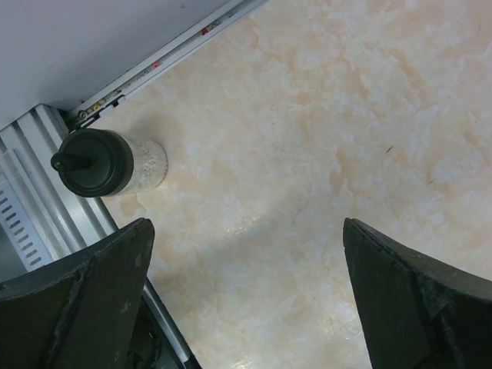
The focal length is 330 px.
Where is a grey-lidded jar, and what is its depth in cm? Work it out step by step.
Pixel: (108, 164)
Opposite edges: (109, 131), (109, 195)
Size in the image = 195 - 131 = 64 px
Physical size ≈ 5.7 cm
Depth = focal length · physical size / size in the image = 330 · 5.7 / 64 = 29.4 cm
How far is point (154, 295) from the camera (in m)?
0.403
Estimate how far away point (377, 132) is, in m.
0.360
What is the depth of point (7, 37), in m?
0.295
